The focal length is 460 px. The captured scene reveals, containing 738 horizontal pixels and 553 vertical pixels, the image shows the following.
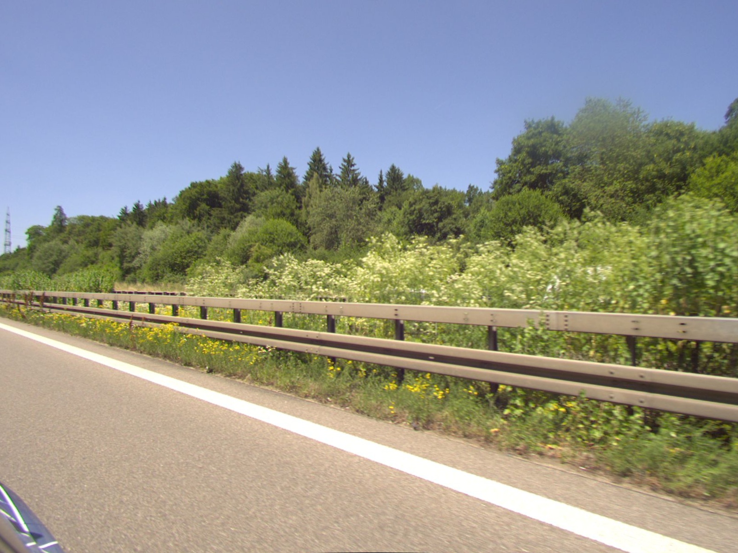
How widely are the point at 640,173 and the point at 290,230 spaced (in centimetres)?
4225

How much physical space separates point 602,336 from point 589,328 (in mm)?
811

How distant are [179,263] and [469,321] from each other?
8085 cm

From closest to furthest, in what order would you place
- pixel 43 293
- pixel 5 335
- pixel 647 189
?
pixel 5 335 < pixel 43 293 < pixel 647 189

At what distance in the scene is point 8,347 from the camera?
11.0m

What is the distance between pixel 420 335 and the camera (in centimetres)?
703

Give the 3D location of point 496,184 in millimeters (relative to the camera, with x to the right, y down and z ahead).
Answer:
(12982, -9116, 46567)

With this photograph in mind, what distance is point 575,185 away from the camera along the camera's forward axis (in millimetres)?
38000

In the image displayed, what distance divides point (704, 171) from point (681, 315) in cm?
3823

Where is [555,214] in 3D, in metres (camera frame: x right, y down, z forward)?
(13.80, -4.51, 33.85)

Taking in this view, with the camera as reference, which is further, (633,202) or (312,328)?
(633,202)

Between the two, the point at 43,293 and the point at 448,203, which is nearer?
the point at 43,293

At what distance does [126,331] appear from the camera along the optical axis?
35.5 feet

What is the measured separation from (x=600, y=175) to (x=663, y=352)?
127ft

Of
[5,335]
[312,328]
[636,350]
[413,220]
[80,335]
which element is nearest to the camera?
[636,350]

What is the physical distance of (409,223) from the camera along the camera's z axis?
2104 inches

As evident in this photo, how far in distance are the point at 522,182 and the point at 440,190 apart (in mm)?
13687

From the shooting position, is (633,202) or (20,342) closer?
(20,342)

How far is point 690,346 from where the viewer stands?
374 cm

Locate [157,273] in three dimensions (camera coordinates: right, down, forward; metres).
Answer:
(-35.49, -0.51, 77.99)

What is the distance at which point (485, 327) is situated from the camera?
213 inches

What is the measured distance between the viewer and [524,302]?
5683 millimetres

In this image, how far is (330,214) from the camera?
202 ft
